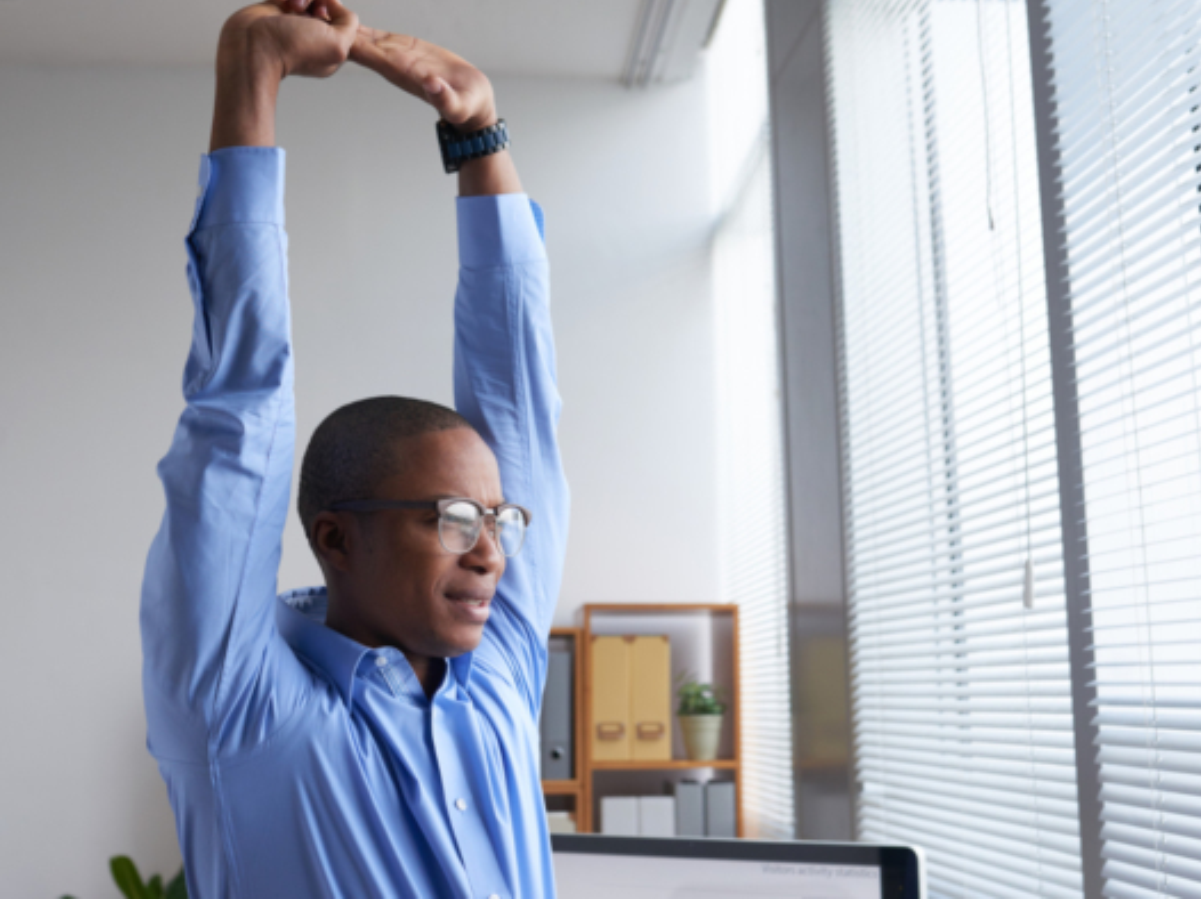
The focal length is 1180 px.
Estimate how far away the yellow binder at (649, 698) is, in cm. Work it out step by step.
Opposite edges: (648, 636), (651, 760)
True size ≈ 35.4 cm
Size in pixels = √((651 - 648)² + (760 - 636)²) = 124 px
Depth = focal length × true size / size in pixels = 1180 × 35.4 / 124 = 336.9 cm
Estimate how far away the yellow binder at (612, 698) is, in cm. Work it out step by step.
Opposite edges: (609, 635), (611, 760)
True size ≈ 35.4 cm
Size in pixels = √((611 - 609)² + (760 - 635)²) = 125 px
Depth = focal length × true size / size in pixels = 1180 × 35.4 / 125 = 334.2 cm
